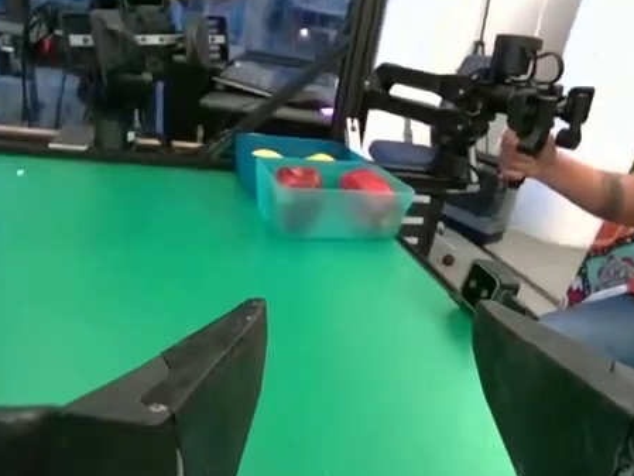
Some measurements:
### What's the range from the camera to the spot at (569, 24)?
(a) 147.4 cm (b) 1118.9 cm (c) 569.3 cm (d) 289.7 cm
d

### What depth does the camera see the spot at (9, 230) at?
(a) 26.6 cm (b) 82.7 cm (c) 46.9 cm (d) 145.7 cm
c

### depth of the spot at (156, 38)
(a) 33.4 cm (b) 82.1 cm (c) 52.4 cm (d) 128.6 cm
c

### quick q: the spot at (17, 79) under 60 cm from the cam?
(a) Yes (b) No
b

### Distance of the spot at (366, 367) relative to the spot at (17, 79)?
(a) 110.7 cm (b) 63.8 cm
a

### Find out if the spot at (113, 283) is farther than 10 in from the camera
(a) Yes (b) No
a

